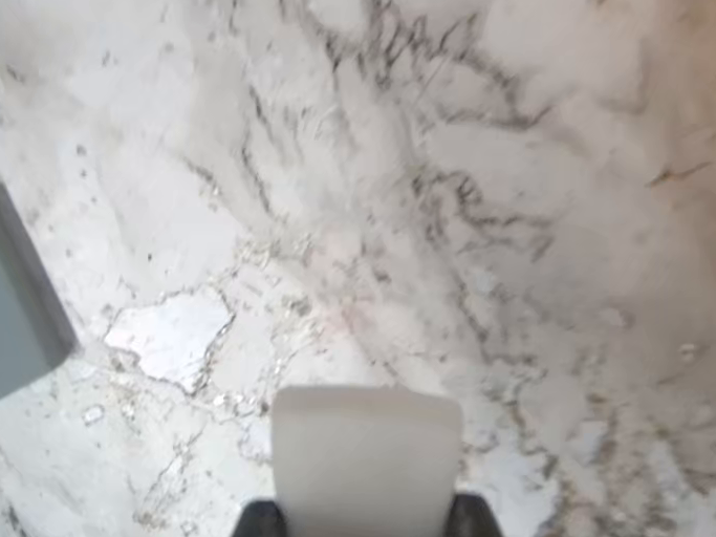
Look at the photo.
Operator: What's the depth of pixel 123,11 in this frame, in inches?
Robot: Around 6.6 in
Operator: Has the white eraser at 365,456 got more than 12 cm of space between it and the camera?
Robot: No
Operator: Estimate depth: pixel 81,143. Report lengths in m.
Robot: Around 0.173 m
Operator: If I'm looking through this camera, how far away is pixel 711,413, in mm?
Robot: Around 188 mm
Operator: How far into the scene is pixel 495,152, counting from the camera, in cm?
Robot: Around 17.6 cm
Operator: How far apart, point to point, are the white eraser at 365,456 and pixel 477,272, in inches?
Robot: Around 3.6 in
